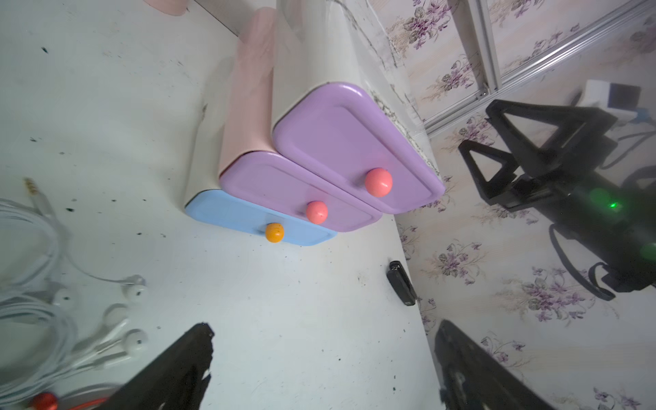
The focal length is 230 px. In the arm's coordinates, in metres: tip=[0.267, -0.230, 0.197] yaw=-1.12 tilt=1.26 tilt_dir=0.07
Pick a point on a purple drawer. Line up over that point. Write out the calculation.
Purple drawer: at (263, 178)
Where the gripper would land: (157, 353)
Error right in the picture ≈ -0.001 m
Error up in the picture ≈ 0.115 m
Picture right, in the arm's axes = (cos(yaw), sin(yaw)) = (cos(-1.12), sin(-1.12)) = (0.436, -0.900)
Picture up, in the arm's axes = (-sin(yaw), cos(yaw)) = (0.900, 0.436)
Move = error right × picture right + error up × picture up = -0.001 × (0.436, -0.900) + 0.115 × (0.900, 0.436) = (0.103, 0.051) m
Goal = tip + move = (0.267, -0.230) + (0.103, 0.051) = (0.370, -0.179) m
Length of the move = √(0.103² + 0.051²) = 0.115 m
Lined up already (within 0.02 m)? 0.115 ≥ 0.02, so no
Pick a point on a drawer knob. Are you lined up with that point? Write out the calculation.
Drawer knob: at (379, 178)
Where the gripper would land: (157, 353)
Error right in the picture ≈ 0.061 m
Error up in the picture ≈ 0.112 m
Picture right, in the arm's axes = (cos(yaw), sin(yaw)) = (cos(-1.12), sin(-1.12)) = (0.436, -0.900)
Picture up, in the arm's axes = (-sin(yaw), cos(yaw)) = (0.900, 0.436)
Move = error right × picture right + error up × picture up = 0.061 × (0.436, -0.900) + 0.112 × (0.900, 0.436) = (0.127, -0.006) m
Goal = tip + move = (0.267, -0.230) + (0.127, -0.006) = (0.394, -0.236) m
Length of the move = √(0.127² + (-0.006)²) = 0.127 m
Lined up (within 0.02 m)? 0.127 ≥ 0.02, so no
